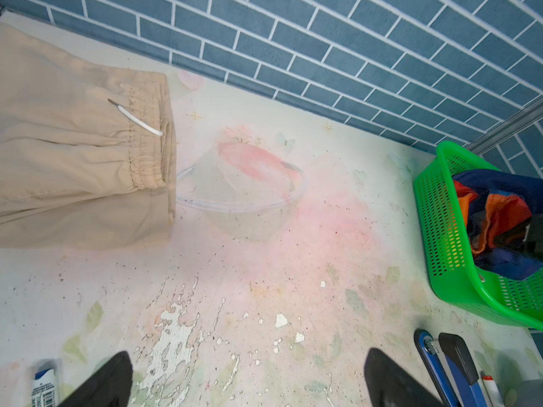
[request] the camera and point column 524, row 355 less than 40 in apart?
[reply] yes
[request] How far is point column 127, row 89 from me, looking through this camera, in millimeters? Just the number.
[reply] 392
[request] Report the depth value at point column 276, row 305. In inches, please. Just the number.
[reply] 13.8
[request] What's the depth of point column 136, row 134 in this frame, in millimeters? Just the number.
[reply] 326
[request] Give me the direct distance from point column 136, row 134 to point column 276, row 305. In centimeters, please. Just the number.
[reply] 30.9
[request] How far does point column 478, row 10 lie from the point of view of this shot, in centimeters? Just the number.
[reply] 52.0
